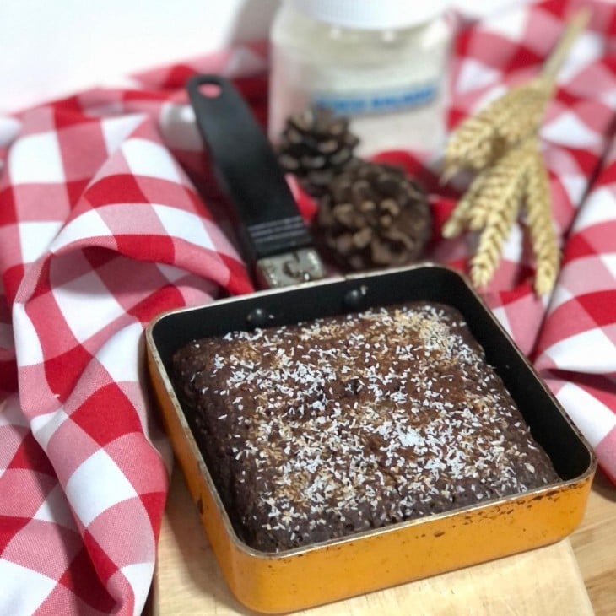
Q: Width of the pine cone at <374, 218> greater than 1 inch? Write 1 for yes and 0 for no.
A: 1
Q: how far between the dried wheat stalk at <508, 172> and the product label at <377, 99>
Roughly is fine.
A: About 3 inches.
